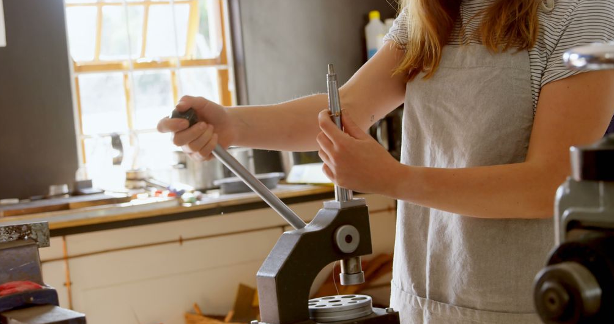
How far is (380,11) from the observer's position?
14.1ft

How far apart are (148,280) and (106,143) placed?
0.94m

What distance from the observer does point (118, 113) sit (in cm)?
377

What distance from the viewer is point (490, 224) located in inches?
52.0

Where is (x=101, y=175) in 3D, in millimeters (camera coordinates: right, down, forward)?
(-991, 67, 3605)

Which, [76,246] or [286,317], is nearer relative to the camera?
[286,317]

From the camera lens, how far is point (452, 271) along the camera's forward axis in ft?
4.44

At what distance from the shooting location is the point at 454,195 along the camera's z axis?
3.87 feet

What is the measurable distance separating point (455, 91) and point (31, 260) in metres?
0.78

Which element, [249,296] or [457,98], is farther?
[249,296]

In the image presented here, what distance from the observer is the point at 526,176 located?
1158 mm

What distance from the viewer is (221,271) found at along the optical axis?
3.14m

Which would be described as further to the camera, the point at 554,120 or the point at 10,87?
the point at 10,87

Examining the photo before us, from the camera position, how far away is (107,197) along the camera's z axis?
304cm

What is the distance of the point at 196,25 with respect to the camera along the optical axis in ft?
13.0

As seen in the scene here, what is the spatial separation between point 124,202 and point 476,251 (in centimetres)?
203

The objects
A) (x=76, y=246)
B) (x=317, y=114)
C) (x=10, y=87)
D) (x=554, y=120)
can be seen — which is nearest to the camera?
(x=554, y=120)

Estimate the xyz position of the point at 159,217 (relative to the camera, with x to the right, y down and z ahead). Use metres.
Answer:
(-0.59, 0.22, 3.00)

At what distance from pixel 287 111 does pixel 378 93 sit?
0.61 ft

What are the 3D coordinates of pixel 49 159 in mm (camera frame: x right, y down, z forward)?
(-1196, -10, 3462)

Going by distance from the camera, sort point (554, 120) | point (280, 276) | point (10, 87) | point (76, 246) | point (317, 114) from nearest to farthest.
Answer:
point (280, 276) → point (554, 120) → point (317, 114) → point (76, 246) → point (10, 87)

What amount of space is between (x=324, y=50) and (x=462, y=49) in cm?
277

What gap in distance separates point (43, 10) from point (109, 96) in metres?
0.52
